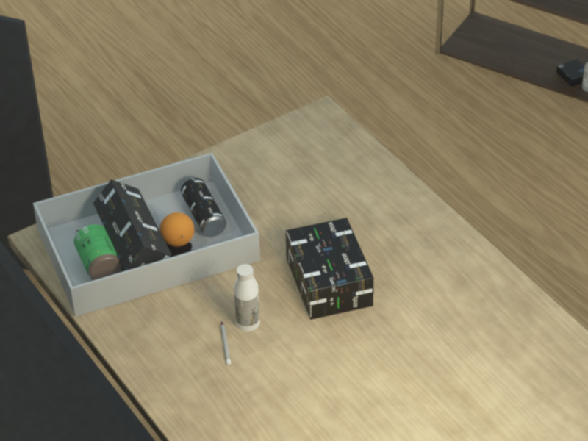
Based on this photo, what's the distance between the can located at <203, 207> and the point at <128, 292> in meters? Number only. 0.25
Based on this photo, what's the distance between the pen located at <225, 344> and the box located at <329, 268> in meters? Number only. 0.24
Based on this photo, what's the distance between the point at <136, 188> and the point at <192, 189> in meters? Number only. 0.11
Based on this photo, what's the distance between the point at <148, 273> and the point at <312, 319> in meters? Number only. 0.33
Based on this photo, what's the distance between the point at <299, 229> and the point at <114, 209> in meters? Number only. 0.37
